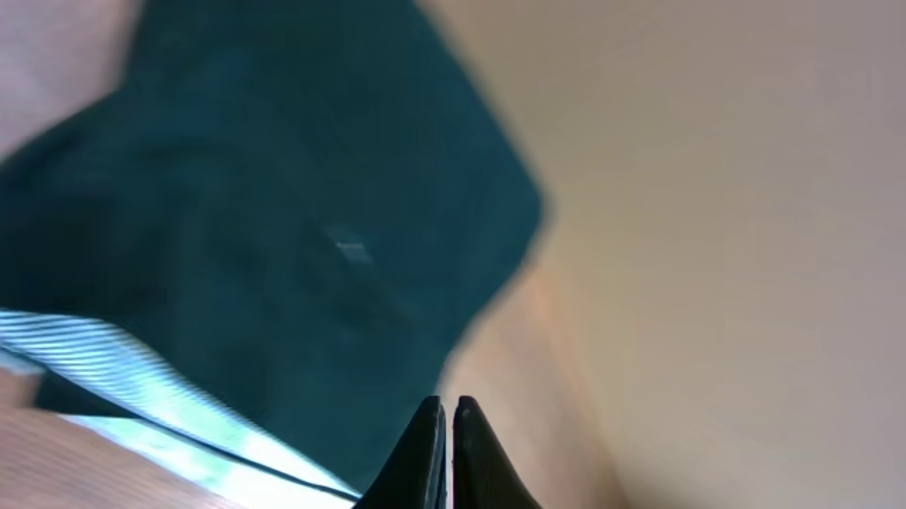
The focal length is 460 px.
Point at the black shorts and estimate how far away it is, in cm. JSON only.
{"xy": [285, 241], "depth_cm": 24.5}
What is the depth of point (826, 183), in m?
0.291
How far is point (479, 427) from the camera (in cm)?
7.8
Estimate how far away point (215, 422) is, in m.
0.229
